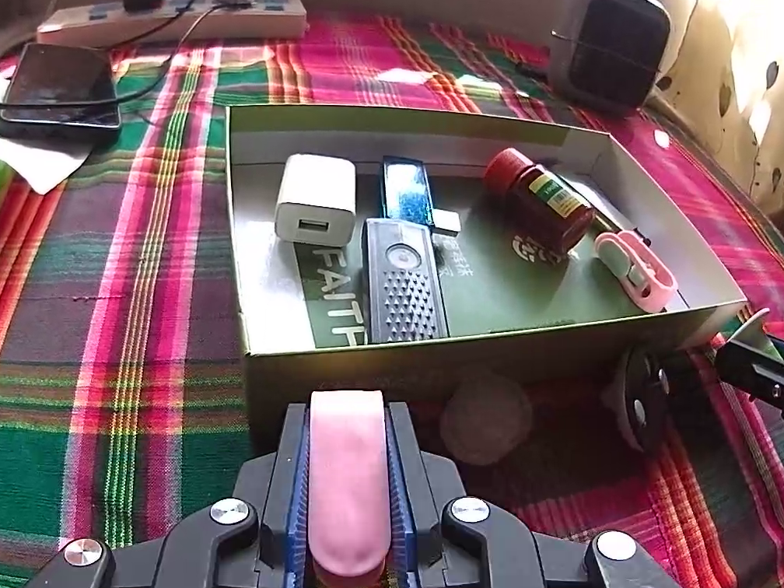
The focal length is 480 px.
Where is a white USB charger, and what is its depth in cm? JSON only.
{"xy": [316, 208], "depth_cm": 19.1}
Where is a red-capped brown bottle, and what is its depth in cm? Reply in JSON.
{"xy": [538, 202], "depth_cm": 21.6}
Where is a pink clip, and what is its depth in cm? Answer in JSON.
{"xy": [635, 268], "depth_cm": 21.0}
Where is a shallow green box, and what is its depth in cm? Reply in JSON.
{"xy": [499, 362], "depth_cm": 14.9}
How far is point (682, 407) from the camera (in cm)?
17.4
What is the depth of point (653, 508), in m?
0.141
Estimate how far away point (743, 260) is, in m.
0.274
